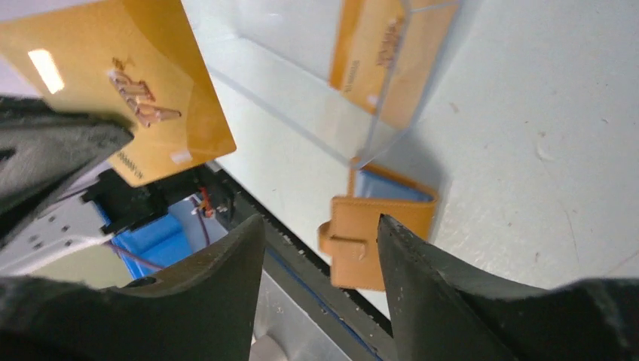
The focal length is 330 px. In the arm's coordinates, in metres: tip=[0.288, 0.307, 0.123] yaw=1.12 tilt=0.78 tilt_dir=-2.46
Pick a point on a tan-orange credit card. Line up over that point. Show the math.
Tan-orange credit card: pixel (107, 56)
Spot straight below the gripper: (432, 139)
Offset right in the image ≈ -0.053 m
Offset up in the image ≈ 0.072 m
Image right, in the arm's axes = (cos(yaw), sin(yaw)) = (cos(1.12), sin(1.12)) = (0.436, 0.900)
Image up, in the arm's axes = (-sin(yaw), cos(yaw)) = (-0.900, 0.436)
Move = offset right · image right + offset up · image up = -0.053 · (0.436, 0.900) + 0.072 · (-0.900, 0.436) = (-0.088, -0.016) m
Goal = tip + move = (0.288, 0.307) + (-0.088, -0.016) = (0.200, 0.291) m
Distance to move = √((-0.088)² + (-0.016)²) = 0.089 m
Already lined up (within 0.02 m)? 0.089 ≥ 0.02, so no
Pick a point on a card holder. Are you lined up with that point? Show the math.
Card holder: pixel (376, 189)
Spot straight below the gripper: (432, 139)
Offset right in the image ≈ -0.035 m
Offset up in the image ≈ -0.056 m
Image right, in the arm's axes = (cos(yaw), sin(yaw)) = (cos(1.12), sin(1.12)) = (0.436, 0.900)
Image up, in the arm's axes = (-sin(yaw), cos(yaw)) = (-0.900, 0.436)
Move = offset right · image right + offset up · image up = -0.035 · (0.436, 0.900) + (-0.056) · (-0.900, 0.436) = (0.035, -0.056) m
Goal = tip + move = (0.288, 0.307) + (0.035, -0.056) = (0.323, 0.251) m
Distance to move = √(0.035² + (-0.056)²) = 0.066 m
Lined up (within 0.02 m)? 0.066 ≥ 0.02, so no
